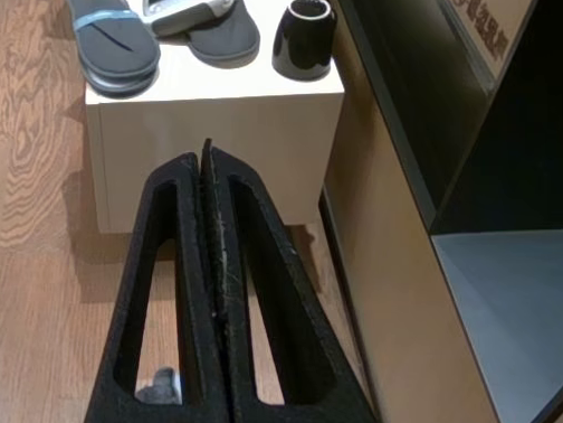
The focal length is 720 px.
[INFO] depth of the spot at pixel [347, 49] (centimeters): 123.4
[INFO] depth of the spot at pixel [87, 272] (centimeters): 130.8
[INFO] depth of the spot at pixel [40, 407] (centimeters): 112.1
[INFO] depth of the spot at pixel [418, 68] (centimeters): 101.7
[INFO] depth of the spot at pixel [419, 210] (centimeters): 98.0
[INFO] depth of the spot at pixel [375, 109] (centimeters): 114.6
